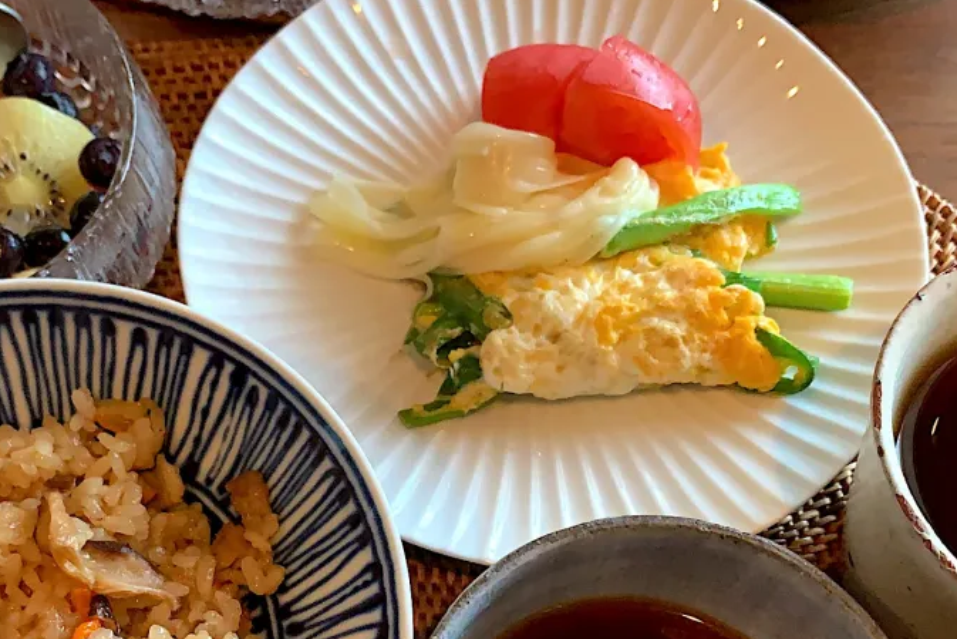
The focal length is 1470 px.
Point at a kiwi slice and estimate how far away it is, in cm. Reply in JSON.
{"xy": [9, 168], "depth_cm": 37.5}
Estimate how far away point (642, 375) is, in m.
0.37
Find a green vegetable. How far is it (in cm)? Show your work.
Location: (703, 214)
Edges: (600, 251), (797, 191)
Apparent span = sqrt((797 - 600)^2 + (251 - 191)^2) = 206 px
True span ≈ 5.4 cm
Depth = focal length * true span / apparent span = 1470 * 5.4 / 206 = 38.5 cm
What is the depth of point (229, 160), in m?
0.39
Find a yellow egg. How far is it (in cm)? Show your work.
Location: (639, 309)
Edges: (482, 369), (764, 249)
Apparent span = sqrt((764 - 482)^2 + (369 - 249)^2) = 306 px
True span ≈ 7.8 cm
Depth = focal length * true span / apparent span = 1470 * 7.8 / 306 = 37.5 cm
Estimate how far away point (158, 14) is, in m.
0.43
